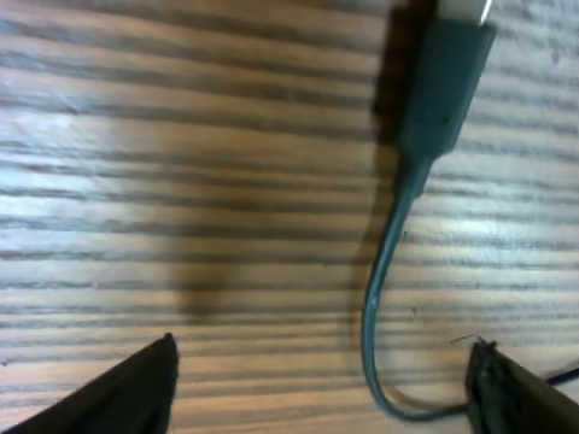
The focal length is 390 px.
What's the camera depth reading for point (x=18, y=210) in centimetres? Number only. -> 8.0
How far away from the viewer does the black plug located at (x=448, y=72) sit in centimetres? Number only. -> 6.4
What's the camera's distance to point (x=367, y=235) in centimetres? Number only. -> 9.3
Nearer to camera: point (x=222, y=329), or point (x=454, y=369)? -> point (x=222, y=329)
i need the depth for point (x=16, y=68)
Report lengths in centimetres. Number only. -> 6.4
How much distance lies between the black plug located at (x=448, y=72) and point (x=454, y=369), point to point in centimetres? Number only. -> 11.4
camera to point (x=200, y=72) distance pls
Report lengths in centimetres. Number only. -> 6.7
